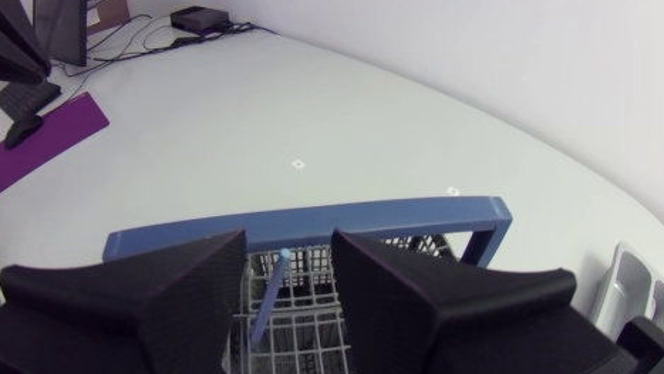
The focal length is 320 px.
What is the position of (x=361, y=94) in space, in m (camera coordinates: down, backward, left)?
(-0.186, -0.636, -0.063)

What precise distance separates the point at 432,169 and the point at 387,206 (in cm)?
36.7

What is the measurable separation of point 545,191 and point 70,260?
0.724m

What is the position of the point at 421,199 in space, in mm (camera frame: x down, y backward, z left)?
(6, -148, -42)

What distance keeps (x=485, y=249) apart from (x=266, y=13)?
0.949 m

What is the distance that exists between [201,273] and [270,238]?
2.34 inches

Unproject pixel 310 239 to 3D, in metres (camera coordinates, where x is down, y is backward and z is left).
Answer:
(0.021, -0.128, 0.008)

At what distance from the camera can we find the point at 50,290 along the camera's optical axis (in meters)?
0.033

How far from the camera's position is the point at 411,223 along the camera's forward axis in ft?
0.457

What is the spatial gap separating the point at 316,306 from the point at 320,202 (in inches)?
9.09

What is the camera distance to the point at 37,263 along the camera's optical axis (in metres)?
0.309

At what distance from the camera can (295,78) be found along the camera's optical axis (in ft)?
2.224

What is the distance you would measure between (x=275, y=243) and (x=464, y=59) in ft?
2.032

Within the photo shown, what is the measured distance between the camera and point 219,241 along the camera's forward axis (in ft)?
0.273

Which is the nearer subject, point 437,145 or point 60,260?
point 60,260

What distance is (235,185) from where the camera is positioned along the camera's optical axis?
448mm

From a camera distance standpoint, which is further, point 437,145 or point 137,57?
point 137,57

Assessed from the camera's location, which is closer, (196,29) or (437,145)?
(437,145)

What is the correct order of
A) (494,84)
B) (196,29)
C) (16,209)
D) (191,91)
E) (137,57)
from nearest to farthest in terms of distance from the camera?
(16,209)
(494,84)
(191,91)
(137,57)
(196,29)

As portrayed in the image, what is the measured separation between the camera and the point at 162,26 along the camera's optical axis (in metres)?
1.017

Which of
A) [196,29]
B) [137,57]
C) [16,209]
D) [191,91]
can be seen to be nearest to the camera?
[16,209]

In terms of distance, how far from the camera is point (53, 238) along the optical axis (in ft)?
1.129

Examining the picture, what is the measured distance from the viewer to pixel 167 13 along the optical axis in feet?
4.172
